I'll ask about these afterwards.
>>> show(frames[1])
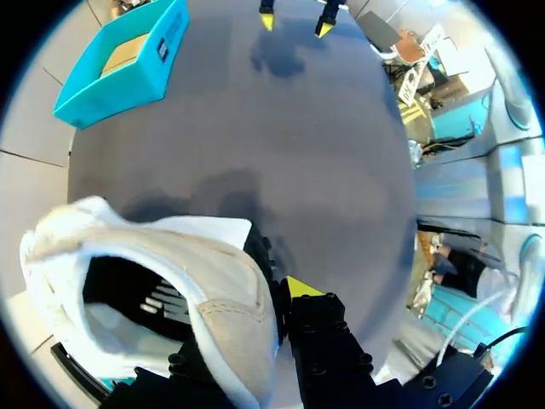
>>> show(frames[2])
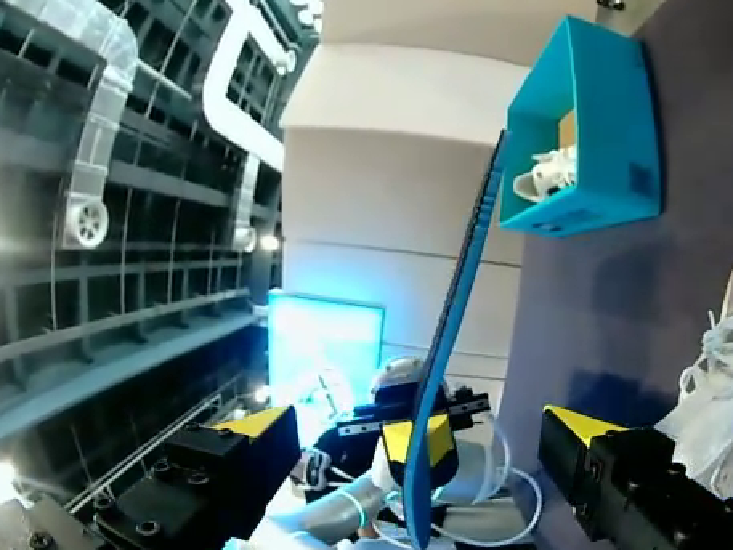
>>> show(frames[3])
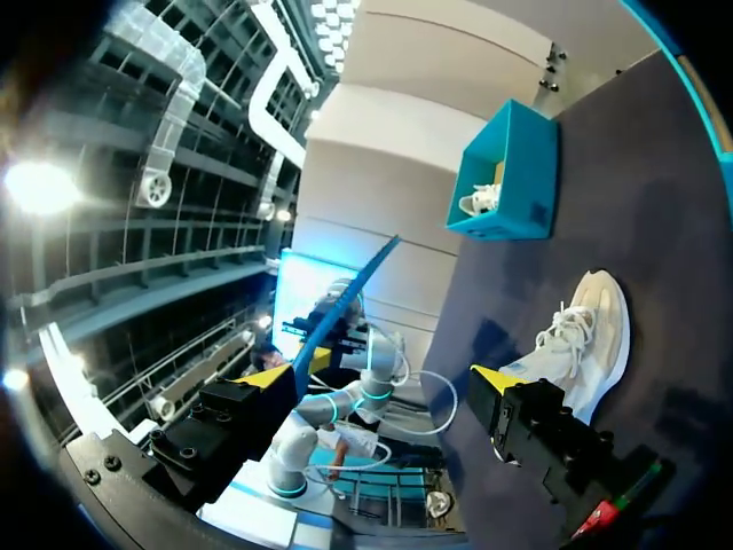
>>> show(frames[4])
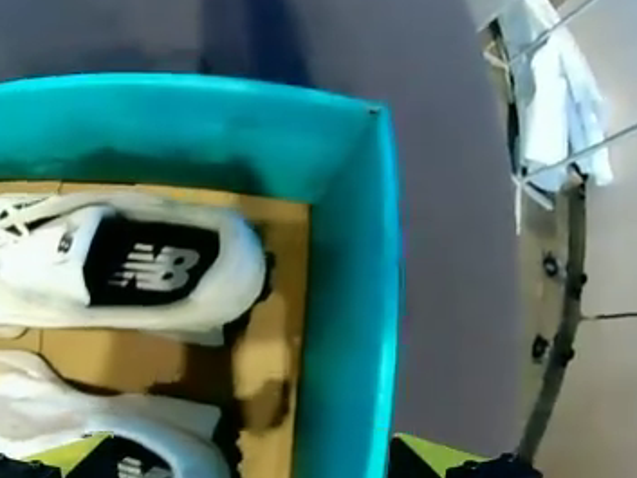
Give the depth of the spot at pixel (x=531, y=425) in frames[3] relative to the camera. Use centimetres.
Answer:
The photo places the spot at pixel (x=531, y=425) in frames[3] at a depth of 5.3 cm.
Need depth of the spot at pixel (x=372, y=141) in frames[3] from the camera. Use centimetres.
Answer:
The camera is separated from the spot at pixel (x=372, y=141) in frames[3] by 155.6 cm.
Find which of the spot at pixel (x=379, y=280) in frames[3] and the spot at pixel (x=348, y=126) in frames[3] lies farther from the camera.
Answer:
From the camera's viewpoint, the farther of the spot at pixel (x=379, y=280) in frames[3] and the spot at pixel (x=348, y=126) in frames[3] is the spot at pixel (x=379, y=280) in frames[3].
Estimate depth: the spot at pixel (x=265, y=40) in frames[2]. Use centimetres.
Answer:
The depth of the spot at pixel (x=265, y=40) in frames[2] is 514.7 cm.
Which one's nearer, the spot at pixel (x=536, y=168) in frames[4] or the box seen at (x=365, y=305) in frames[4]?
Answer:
Between the box seen at (x=365, y=305) in frames[4] and the spot at pixel (x=536, y=168) in frames[4], the nearer to the camera turns out to be the box seen at (x=365, y=305) in frames[4].
